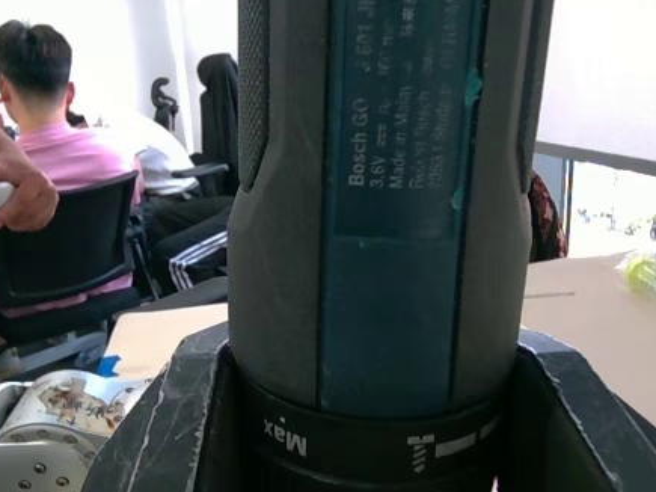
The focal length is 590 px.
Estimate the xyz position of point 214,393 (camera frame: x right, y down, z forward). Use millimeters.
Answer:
(-13, 17, 68)

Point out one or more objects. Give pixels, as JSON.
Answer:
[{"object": "seated person", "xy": [42, 109]}]

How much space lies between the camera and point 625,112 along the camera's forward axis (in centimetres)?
107.6

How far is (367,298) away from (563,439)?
0.087 ft

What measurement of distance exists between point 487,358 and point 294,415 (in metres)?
0.02

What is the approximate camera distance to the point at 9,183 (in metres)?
0.80

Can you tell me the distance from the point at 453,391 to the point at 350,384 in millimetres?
12

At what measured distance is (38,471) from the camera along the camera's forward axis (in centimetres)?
28.3

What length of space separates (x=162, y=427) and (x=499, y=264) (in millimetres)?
42

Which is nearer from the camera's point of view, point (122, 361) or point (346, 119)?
point (346, 119)

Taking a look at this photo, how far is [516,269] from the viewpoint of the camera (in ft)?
0.23

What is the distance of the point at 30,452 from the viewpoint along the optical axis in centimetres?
27.9

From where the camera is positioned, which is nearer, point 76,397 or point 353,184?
point 353,184

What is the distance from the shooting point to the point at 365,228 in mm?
63

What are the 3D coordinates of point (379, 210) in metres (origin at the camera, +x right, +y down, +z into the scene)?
(0.005, -0.004, 0.062)

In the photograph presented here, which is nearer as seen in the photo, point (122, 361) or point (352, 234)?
point (352, 234)

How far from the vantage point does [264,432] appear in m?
0.07

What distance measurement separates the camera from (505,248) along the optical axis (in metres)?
0.07
